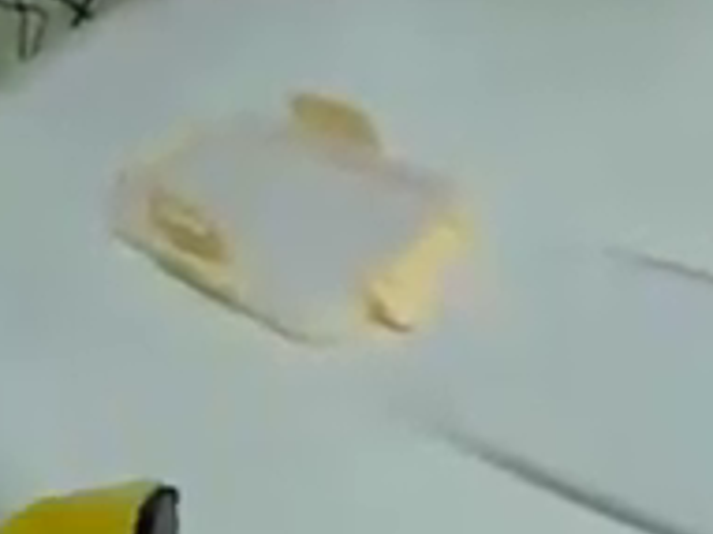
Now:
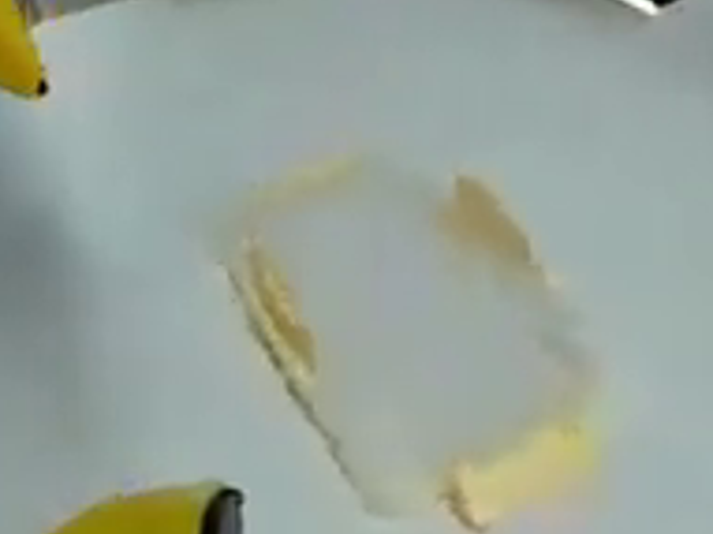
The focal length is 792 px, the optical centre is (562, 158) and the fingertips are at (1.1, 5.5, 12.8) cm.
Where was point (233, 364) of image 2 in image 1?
[159, 296]
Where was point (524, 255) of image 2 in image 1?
[366, 132]
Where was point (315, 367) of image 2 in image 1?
[231, 262]
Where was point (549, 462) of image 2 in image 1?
[442, 261]
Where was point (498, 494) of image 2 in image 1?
[412, 297]
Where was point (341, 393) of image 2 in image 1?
[256, 280]
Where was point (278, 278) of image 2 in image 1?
[178, 206]
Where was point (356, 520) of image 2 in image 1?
[302, 358]
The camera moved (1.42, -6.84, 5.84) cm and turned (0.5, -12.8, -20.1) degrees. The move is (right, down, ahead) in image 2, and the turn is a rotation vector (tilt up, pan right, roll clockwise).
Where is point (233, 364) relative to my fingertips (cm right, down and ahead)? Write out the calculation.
In image 1: (159, 296)
Lens distortion: too large to triangulate
Estimated depth ≈ 28.2 cm
Right of the camera ≈ -12.8 cm
Down from the camera ≈ 8.0 cm
From the fingertips = (right, down, depth) − fingertips = (-12.8, 8.0, 28.2) − (1.1, 5.5, 12.8) = (-13.9, 2.5, 15.4) cm
Between the fingers? no
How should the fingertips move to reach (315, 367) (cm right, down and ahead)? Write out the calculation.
In image 1: (231, 262)
Lens distortion: too large to triangulate
Estimated depth ≈ 26.6 cm
Right of the camera ≈ -8.8 cm
Down from the camera ≈ 7.5 cm
From the fingertips = (right, down, depth) − fingertips = (-8.8, 7.5, 26.6) − (1.1, 5.5, 12.8) = (-9.9, 2.0, 13.8) cm
Between the fingers? no
